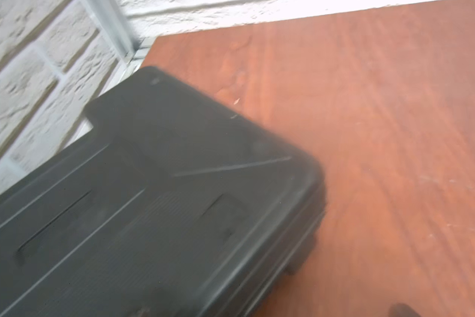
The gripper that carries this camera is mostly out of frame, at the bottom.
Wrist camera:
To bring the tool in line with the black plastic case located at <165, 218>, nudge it left.
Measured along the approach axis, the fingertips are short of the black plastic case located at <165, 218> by 1.8 inches.
